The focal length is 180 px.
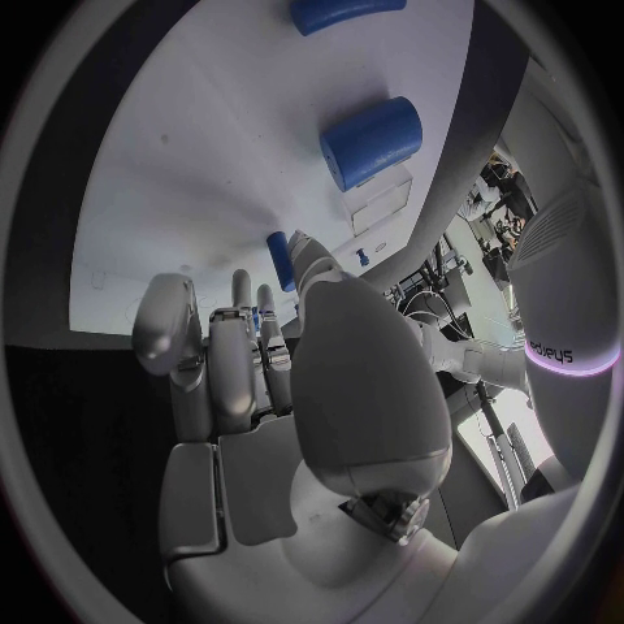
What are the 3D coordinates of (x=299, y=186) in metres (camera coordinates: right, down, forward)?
(-0.006, -0.072, 0.114)

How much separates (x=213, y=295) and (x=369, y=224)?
0.175 meters

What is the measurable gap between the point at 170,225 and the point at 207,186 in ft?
0.096

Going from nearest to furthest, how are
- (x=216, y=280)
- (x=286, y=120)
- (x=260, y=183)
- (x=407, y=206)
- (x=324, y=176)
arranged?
(x=286, y=120) < (x=260, y=183) < (x=324, y=176) < (x=216, y=280) < (x=407, y=206)

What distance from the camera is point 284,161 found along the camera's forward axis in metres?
0.092

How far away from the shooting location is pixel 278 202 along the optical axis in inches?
4.52

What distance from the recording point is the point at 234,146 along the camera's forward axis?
0.223 ft

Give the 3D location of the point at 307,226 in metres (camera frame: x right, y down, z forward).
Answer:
(0.000, -0.063, 0.154)

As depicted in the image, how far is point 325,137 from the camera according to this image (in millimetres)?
80

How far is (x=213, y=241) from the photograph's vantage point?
108 mm

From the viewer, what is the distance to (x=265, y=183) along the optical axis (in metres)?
0.097

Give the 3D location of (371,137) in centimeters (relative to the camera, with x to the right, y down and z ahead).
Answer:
(3.5, -7.7, 7.5)

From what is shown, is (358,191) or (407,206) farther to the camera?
(407,206)

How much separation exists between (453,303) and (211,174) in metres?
1.741

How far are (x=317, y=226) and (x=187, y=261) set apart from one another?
11.8 centimetres

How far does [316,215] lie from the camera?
0.148m

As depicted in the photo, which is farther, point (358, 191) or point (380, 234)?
point (380, 234)

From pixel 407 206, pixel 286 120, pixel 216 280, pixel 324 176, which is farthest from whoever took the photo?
pixel 407 206

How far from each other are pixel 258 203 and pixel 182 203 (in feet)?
0.159

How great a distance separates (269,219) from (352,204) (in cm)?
7.0

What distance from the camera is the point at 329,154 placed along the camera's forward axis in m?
0.084

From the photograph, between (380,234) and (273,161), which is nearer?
(273,161)

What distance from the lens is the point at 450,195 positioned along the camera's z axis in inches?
9.19
